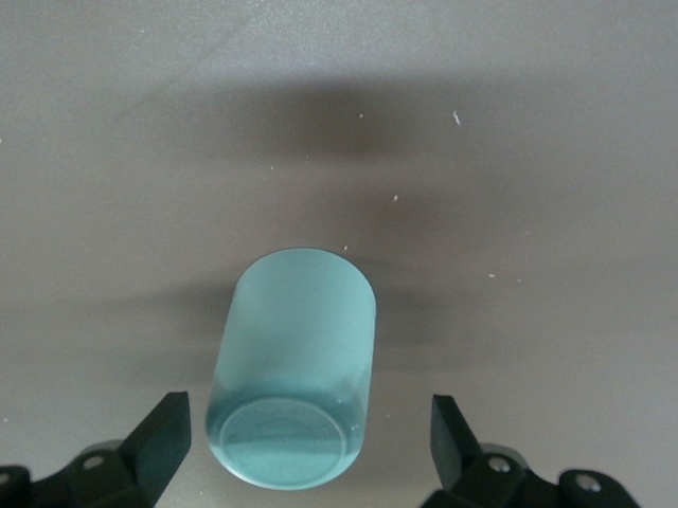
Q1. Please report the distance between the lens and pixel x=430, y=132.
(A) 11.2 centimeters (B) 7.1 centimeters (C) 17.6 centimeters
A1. C

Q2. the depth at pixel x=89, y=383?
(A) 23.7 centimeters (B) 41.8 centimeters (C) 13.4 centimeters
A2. A

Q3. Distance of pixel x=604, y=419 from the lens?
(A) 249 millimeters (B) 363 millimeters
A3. A

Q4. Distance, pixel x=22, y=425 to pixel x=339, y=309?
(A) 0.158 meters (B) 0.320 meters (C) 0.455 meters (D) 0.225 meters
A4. D

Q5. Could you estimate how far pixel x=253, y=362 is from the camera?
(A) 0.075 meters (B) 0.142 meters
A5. B

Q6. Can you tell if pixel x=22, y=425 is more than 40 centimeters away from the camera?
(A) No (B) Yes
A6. A

